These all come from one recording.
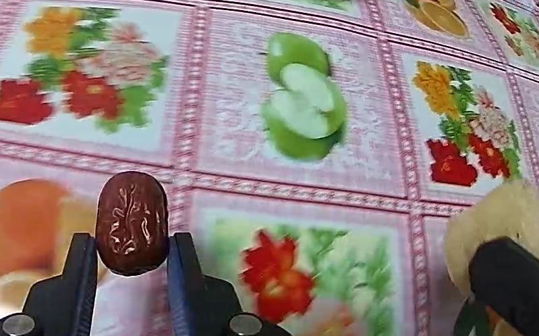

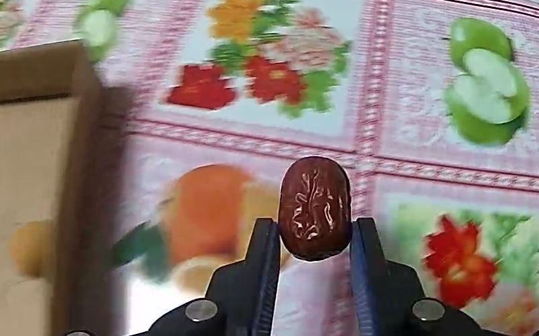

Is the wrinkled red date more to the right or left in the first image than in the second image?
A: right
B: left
B: left
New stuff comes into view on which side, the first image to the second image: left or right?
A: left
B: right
A: left
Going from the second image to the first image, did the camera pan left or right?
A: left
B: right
B: right
